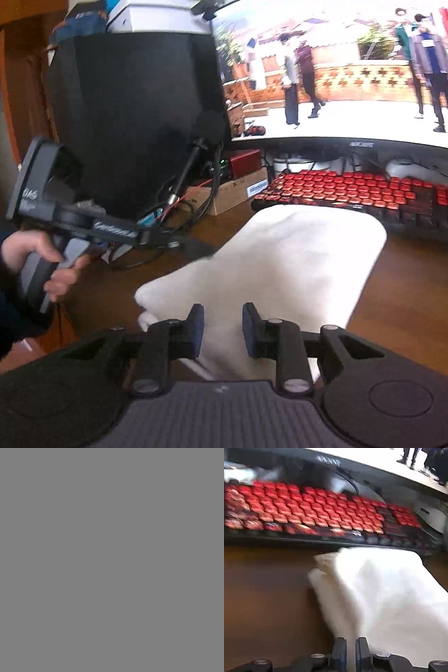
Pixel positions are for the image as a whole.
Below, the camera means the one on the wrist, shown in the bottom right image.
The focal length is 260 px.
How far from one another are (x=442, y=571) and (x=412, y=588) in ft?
0.770

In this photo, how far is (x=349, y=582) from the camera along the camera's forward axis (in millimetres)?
207

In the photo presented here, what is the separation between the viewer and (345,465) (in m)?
0.413

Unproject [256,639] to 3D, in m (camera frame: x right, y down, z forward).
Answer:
(-0.063, 0.061, 0.189)

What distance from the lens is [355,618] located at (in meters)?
0.180

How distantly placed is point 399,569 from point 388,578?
0.063ft

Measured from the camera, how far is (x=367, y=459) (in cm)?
42.2

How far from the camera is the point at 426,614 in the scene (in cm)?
19.7

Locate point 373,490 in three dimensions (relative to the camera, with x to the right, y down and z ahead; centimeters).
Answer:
(8.3, -16.0, 56.8)

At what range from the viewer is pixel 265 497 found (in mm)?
337

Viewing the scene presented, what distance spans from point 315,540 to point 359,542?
6.4 centimetres

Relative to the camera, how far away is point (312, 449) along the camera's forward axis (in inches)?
14.84

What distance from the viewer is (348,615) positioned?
186 mm

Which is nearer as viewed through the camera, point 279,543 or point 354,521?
point 279,543

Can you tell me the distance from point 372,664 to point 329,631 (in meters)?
0.122

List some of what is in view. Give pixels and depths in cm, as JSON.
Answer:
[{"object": "red keyboard", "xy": [317, 512], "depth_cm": 35.8}]

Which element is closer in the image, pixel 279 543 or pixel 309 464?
pixel 279 543

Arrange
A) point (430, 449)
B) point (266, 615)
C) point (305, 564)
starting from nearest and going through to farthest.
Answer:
point (266, 615), point (305, 564), point (430, 449)
